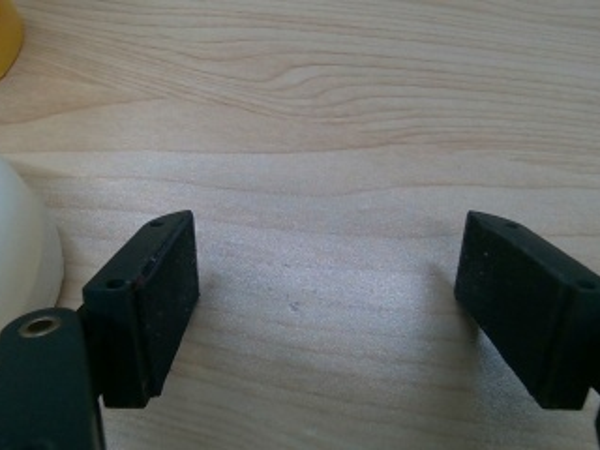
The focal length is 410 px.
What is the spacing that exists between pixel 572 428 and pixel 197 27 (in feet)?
0.55

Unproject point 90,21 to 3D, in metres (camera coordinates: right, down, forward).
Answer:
(-0.081, -0.079, 0.156)

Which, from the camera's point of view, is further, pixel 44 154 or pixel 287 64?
pixel 287 64

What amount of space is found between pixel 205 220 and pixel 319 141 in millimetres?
44

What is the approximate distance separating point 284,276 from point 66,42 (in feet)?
0.41

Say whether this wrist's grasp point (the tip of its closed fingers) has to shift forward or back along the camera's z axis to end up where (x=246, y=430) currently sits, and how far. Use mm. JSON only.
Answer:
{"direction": "back", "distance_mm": 23}

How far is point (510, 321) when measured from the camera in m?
0.07

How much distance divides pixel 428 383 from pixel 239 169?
7.7cm

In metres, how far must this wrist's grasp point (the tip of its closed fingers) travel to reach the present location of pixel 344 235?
0.006

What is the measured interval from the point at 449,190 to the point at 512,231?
1.68 inches

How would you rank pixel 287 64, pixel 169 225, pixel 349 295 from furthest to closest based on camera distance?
pixel 287 64 → pixel 349 295 → pixel 169 225

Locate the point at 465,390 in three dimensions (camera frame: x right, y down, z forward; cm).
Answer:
(3.8, 3.8, 9.5)

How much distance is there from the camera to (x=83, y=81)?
0.460 ft

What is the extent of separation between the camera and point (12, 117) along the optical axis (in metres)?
0.13

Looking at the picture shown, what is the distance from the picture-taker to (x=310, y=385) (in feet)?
0.31

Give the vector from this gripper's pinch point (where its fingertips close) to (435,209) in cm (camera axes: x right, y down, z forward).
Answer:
(3.2, -1.1, 0.5)

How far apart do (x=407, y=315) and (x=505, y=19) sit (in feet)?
0.42

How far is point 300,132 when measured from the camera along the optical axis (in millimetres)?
130

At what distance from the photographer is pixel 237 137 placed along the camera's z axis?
0.13 metres

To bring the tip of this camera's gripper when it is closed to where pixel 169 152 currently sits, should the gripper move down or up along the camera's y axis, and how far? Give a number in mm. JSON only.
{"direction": "up", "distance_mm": 29}

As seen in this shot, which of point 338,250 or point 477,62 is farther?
point 477,62

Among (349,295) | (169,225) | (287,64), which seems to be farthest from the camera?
(287,64)

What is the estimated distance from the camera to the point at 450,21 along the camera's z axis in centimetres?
15.9

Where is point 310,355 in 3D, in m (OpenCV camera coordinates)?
(0.002, 0.031, 0.098)

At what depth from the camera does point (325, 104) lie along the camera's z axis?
137 millimetres

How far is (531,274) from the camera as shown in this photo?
70 mm

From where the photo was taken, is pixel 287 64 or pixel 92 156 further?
pixel 287 64
